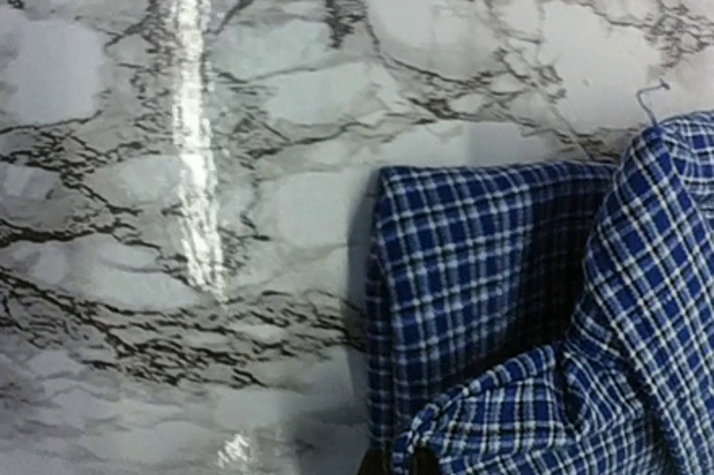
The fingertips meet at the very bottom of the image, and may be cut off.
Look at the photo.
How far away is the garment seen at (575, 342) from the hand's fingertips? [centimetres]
5.5 cm
